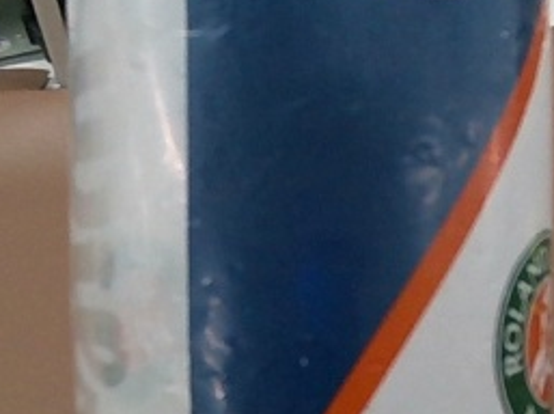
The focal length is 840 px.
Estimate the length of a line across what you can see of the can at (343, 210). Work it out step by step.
Real size ≈ 6.0 cm
Endpoints: (71, 211), (549, 210)
Size in the image = √((549 − 71)² + (211 − 210)²) = 478 px
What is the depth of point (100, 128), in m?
0.101
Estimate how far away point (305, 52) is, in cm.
9.2
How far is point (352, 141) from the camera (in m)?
0.093
